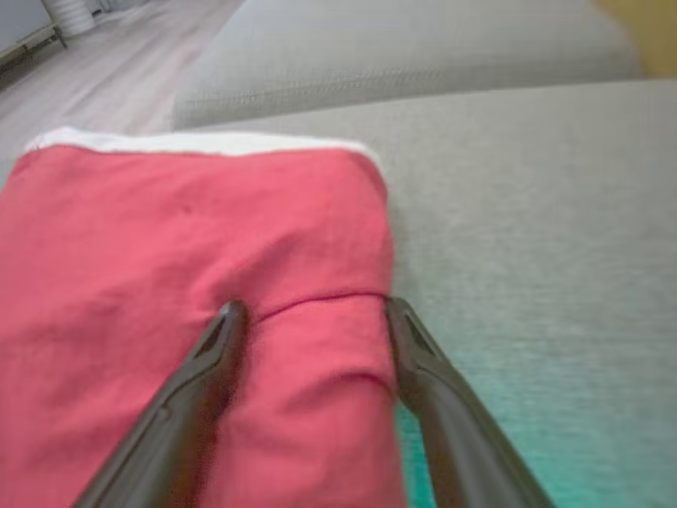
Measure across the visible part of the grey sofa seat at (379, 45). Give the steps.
Real span: about 49.2 cm
Opposite edges: (194, 66), (610, 20)
Apparent span = sqrt((610 - 194)^2 + (66 - 20)^2) = 419 px
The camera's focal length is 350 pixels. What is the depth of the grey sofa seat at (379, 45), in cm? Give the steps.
Depth = focal length * real span / apparent span = 350 * 49.2 / 419 = 41.1 cm
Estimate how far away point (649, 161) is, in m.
0.15
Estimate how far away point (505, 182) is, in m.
0.15
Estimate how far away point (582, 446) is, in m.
0.08
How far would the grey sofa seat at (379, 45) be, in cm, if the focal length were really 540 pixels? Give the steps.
Depth = focal length * real span / apparent span = 540 * 49.2 / 419 = 63.4 cm
